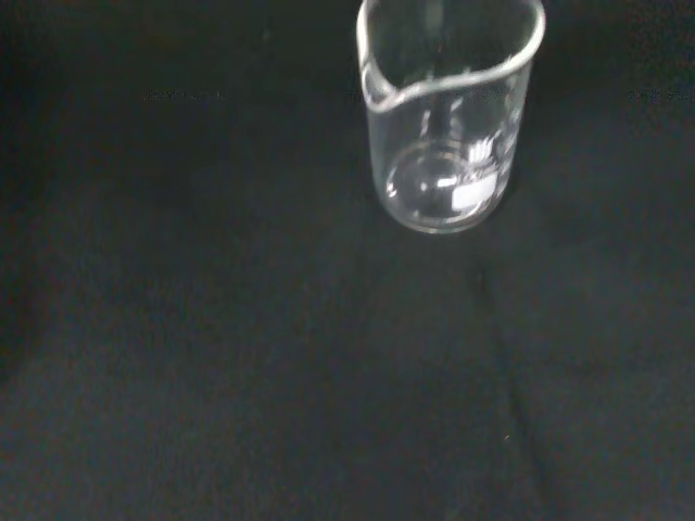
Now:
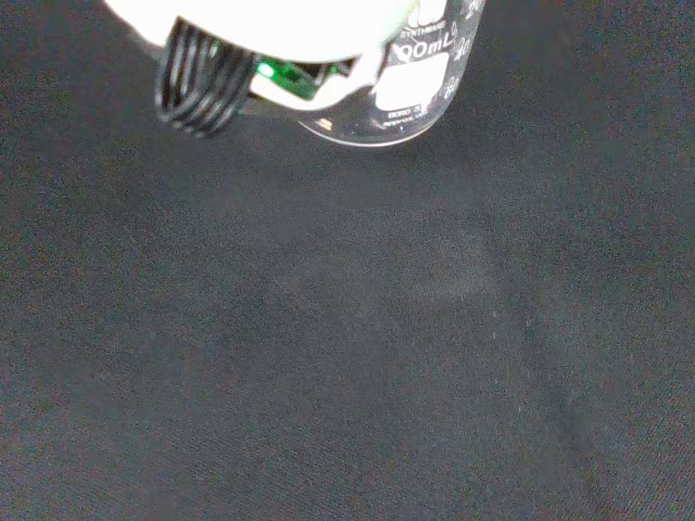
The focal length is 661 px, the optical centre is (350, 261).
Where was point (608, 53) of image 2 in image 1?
[582, 38]
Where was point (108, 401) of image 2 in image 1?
[145, 328]
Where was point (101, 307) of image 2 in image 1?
[143, 260]
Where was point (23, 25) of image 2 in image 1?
[91, 41]
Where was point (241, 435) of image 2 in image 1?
[242, 355]
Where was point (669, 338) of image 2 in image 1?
[602, 283]
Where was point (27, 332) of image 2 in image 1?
[89, 278]
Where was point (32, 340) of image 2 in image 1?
[92, 284]
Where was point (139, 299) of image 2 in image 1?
[171, 253]
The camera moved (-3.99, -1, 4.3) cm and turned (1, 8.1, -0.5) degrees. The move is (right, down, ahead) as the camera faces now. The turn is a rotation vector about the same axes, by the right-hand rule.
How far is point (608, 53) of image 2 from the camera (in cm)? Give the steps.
Match in image 1: (582, 38)
Lens distortion: small
With the camera's turn undone = (582, 38) rotated by (-1, -8.1, 0.5) degrees = (482, 61)
Parallax in x = 482 - 608 = -126 px
Pixels from centre = 482 - 350 = 132 px
Depth = (focal length * move right - pixels from centre * move ahead) / parallax = (661 * (-3.99) - 132 * 4.3) / (-126) = (-2637.39 - 567.6) / (-126) = -3204.99 / (-126) = 25.4 cm
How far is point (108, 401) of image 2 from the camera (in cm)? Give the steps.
Match in image 1: (145, 328)
Lens distortion: small
With the camera's turn undone = (145, 328) rotated by (-1, -8.1, 0.5) degrees = (36, 342)
Parallax in x = 36 - 108 = -72 px
Pixels from centre = 36 - 350 = -314 px
Depth = (focal length * move right - pixels from centre * move ahead) / parallax = (661 * (-3.99) - (-314) * 4.3) / (-72) = (-2637.39 - (-1350.2)) / (-72) = -1287.19 / (-72) = 17.9 cm
